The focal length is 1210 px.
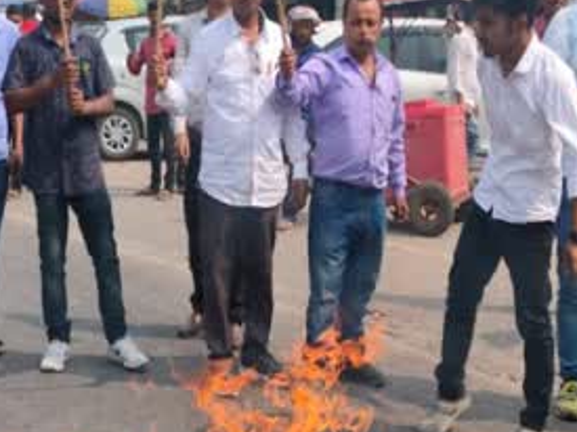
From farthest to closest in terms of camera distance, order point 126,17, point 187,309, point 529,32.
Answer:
1. point 126,17
2. point 187,309
3. point 529,32

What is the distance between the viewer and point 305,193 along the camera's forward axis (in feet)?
19.7

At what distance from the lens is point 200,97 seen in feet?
19.2

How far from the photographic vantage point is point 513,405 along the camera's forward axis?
5.84 metres

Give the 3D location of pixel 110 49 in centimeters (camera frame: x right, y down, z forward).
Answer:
(-230, -216, 1554)

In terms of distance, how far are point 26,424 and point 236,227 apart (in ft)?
4.57

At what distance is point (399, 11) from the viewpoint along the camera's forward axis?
1824 centimetres

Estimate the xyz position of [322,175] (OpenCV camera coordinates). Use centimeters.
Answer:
(16, -20, 605)

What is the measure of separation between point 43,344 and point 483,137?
268cm

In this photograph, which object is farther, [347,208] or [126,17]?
[126,17]

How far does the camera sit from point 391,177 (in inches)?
242

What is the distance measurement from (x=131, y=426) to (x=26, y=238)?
5266 millimetres

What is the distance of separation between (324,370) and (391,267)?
3.93 metres

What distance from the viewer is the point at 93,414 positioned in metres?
5.35

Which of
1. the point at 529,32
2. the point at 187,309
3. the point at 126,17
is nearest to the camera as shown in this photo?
the point at 529,32

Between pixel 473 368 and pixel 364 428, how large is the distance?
1.36 meters

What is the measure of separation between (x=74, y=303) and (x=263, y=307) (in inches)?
83.9

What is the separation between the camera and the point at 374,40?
20.1 feet

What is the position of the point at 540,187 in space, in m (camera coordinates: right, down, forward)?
(1.01, -0.11, 5.11)

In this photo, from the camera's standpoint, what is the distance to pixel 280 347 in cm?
676

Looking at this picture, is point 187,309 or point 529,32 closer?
point 529,32

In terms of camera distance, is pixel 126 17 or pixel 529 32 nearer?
pixel 529 32

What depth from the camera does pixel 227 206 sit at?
580 centimetres
